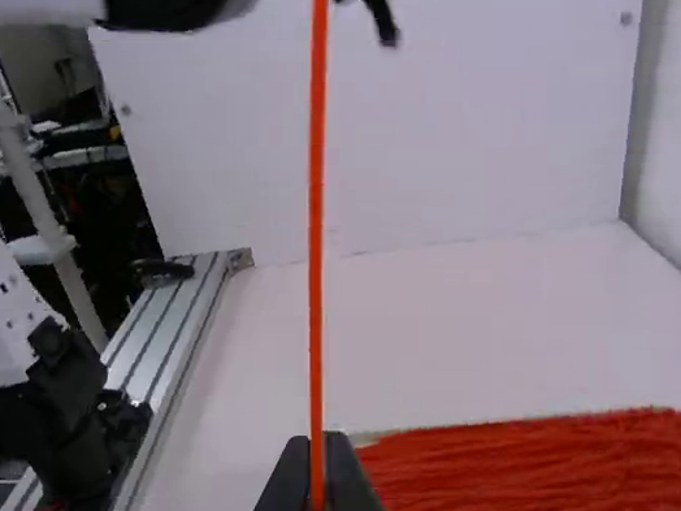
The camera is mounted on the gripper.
Need depth of the spot at <572, 13> from the camera. I need it in centimetres. Leave out the unit.
71.8
What's the range from the camera to the spot at <421, 509> in centimetres? Leave out the unit.
43.0
If I'm looking through this camera, how far away is the spot at <220, 222> in centimetres? Leave out the unit.
85.5
need distance the spot at <421, 509> to the spot at <630, 72>
I need it in centimetres. Leave out the unit.
67.3
Does the spot at <278, 376> or the spot at <521, 91> sit farther from the camera?
spot at <521, 91>
depth of the spot at <630, 72>
I need it in centimetres. Leave out the unit.
75.3
Distance of the spot at <372, 38> from the lens in centimetres? Leave out the unit.
72.8
